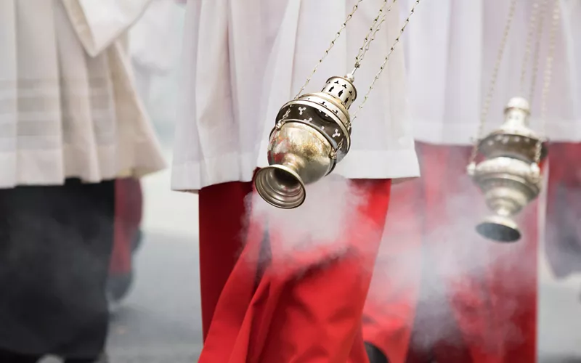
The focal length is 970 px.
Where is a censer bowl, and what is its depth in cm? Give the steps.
Pixel: (293, 164)
Endpoints: (271, 204), (313, 127)
Span in pixels = sqrt((313 - 271)^2 + (204 - 127)^2) = 88 px
Physical span: about 12.4 cm
Depth = focal length * physical span / span in pixels = 970 * 12.4 / 88 = 136.7 cm
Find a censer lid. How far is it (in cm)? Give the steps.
Pixel: (513, 135)
Endpoints: (502, 156), (528, 102)
Span in pixels = sqrt((528 - 502)^2 + (156 - 102)^2) = 60 px
Physical span: about 11.0 cm
Depth = focal length * physical span / span in pixels = 970 * 11.0 / 60 = 177.8 cm
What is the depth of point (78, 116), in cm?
185.7
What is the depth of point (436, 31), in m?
1.872
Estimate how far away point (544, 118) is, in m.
1.955
